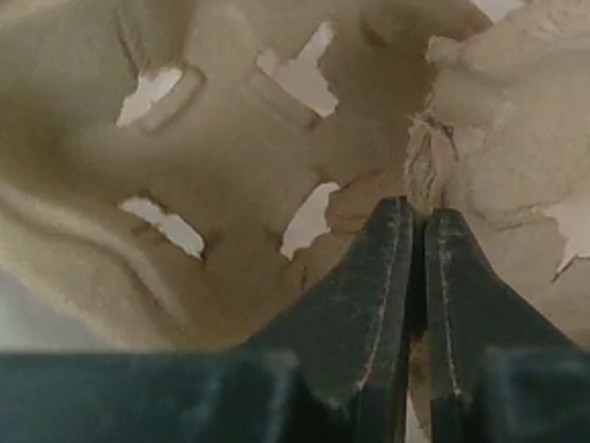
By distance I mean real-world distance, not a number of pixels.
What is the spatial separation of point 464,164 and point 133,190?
7.6 cm

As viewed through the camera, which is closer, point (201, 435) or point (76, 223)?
point (201, 435)

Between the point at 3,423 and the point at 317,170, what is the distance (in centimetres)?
14.8

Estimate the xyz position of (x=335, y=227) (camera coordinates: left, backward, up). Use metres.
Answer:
(-0.009, -0.181, -0.001)

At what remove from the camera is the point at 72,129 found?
7.15 inches

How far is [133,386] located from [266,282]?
150mm

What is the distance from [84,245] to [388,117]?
0.07 metres

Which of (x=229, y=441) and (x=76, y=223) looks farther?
(x=76, y=223)

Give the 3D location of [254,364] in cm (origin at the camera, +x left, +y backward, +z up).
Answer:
(0.2, -4.1, -0.7)

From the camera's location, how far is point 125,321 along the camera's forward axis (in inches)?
6.63

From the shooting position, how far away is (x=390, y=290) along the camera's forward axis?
0.10m

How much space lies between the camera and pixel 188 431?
3.7 centimetres

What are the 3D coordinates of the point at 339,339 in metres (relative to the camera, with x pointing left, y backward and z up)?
(-0.005, -0.087, -0.012)

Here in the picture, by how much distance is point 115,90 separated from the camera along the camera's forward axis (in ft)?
0.58

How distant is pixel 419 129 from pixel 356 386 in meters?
0.09

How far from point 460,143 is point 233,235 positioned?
0.06 m

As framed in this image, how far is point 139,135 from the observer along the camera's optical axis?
0.18 meters

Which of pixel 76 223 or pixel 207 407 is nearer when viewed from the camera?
pixel 207 407

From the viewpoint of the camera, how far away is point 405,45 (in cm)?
16.0

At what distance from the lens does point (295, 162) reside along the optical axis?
181 millimetres

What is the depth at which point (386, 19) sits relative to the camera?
15.6 cm
